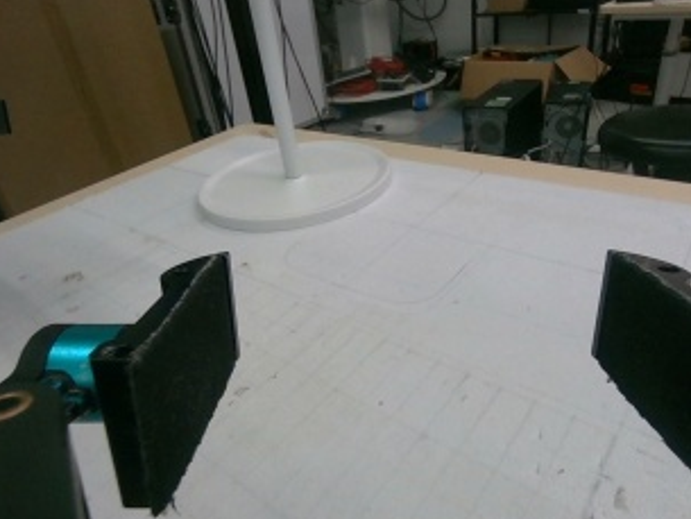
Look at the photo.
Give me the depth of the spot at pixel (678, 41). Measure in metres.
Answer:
1.626 metres.
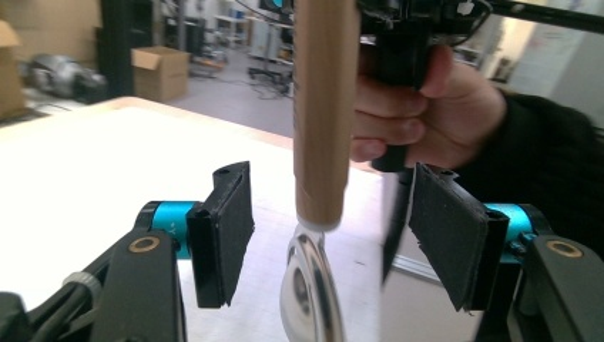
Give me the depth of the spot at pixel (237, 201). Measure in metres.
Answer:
0.089 metres.
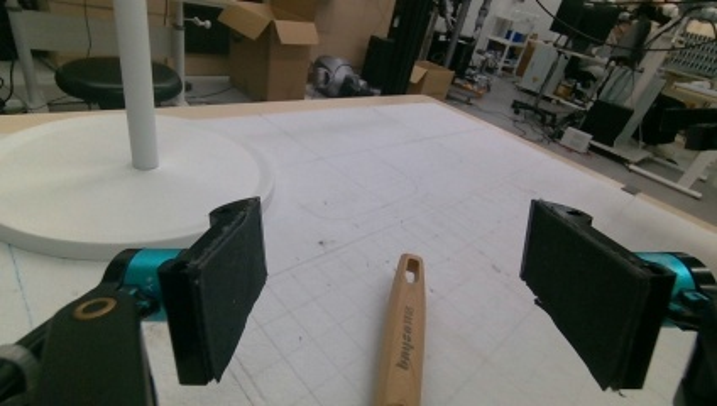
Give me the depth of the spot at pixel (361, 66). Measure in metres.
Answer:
3.351 metres.
